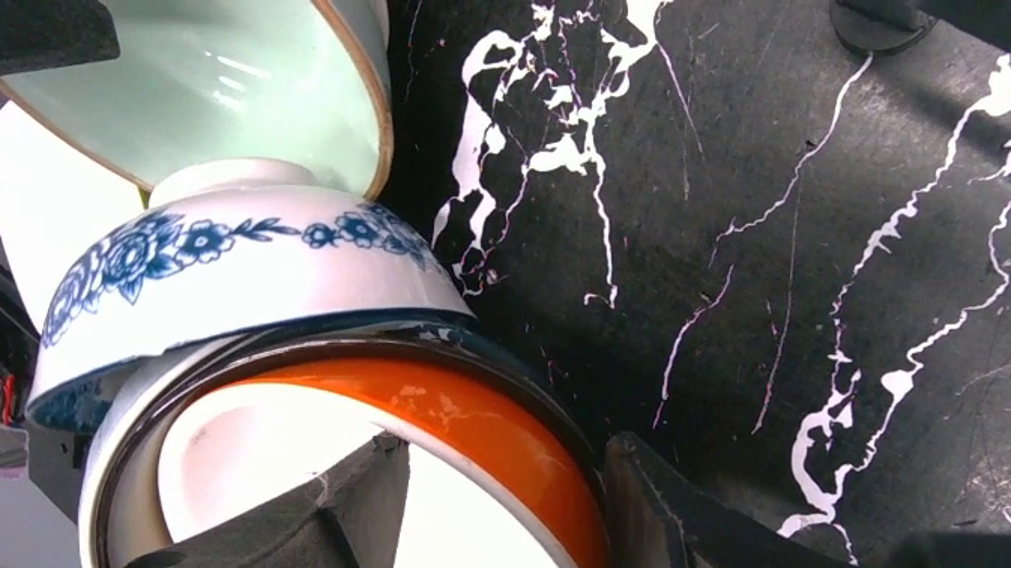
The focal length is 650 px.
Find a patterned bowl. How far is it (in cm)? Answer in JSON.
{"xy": [254, 251], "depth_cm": 13.9}
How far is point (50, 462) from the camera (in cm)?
40.0
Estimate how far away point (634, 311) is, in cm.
19.5
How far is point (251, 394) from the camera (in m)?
0.126
